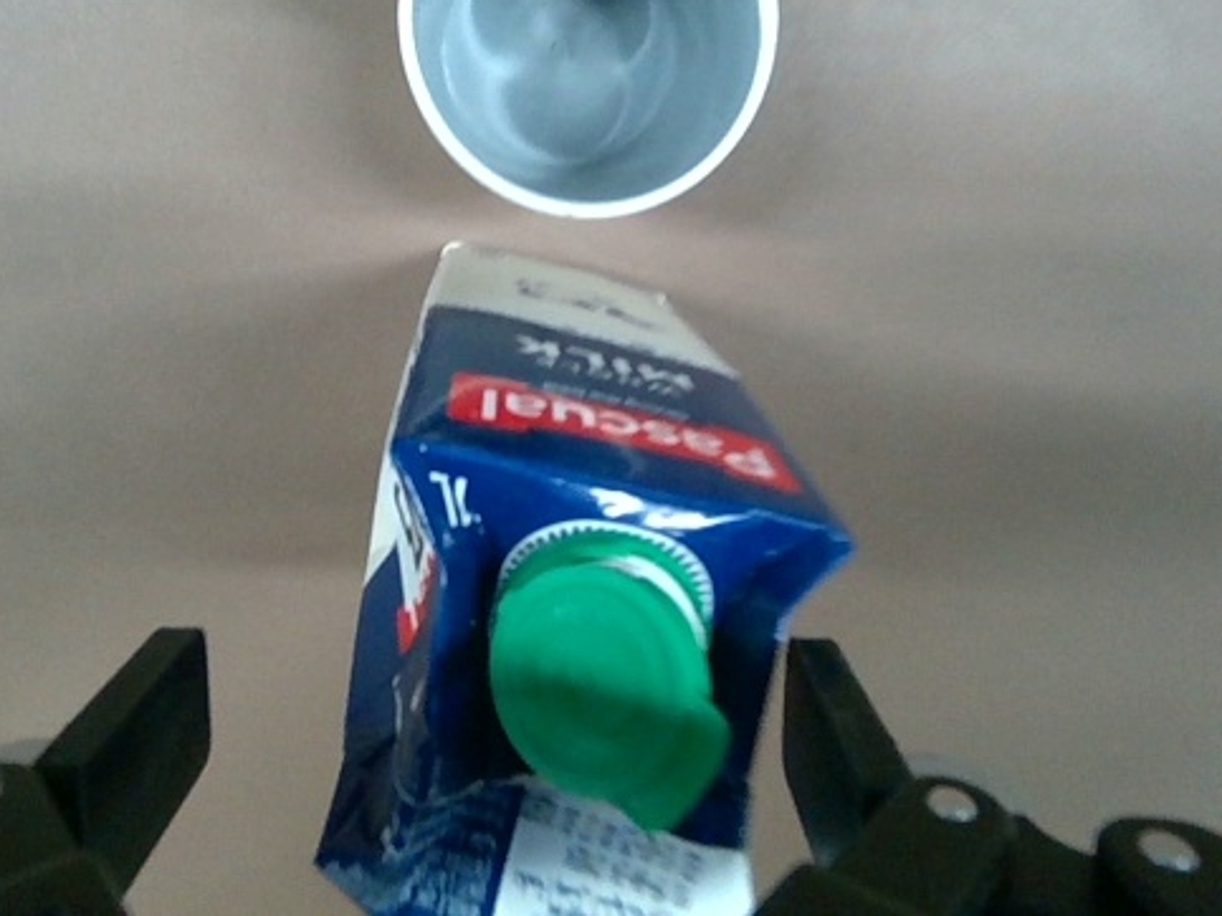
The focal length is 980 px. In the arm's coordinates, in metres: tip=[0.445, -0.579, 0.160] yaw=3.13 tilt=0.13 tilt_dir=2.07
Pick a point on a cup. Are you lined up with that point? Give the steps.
Cup: pixel (588, 18)
Where the gripper would land: (497, 690)
Error right in the picture ≈ 0.033 m
Error up in the picture ≈ 0.123 m
Picture right, in the arm's axes = (cos(yaw), sin(yaw)) = (cos(3.13), sin(3.13)) = (-1.000, 0.012)
Picture up, in the arm's axes = (-sin(yaw), cos(yaw)) = (-0.012, -1.000)
Move = error right × picture right + error up × picture up = 0.033 × (-1.000, 0.012) + 0.123 × (-0.012, -1.000) = (-0.034, -0.123) m
Goal = tip + move = (0.445, -0.579) + (-0.034, -0.123) = (0.411, -0.702) m
Distance to move = √((-0.034)² + (-0.123)²) = 0.128 m
Lined up (within 0.02 m)? 0.128 ≥ 0.02, so no
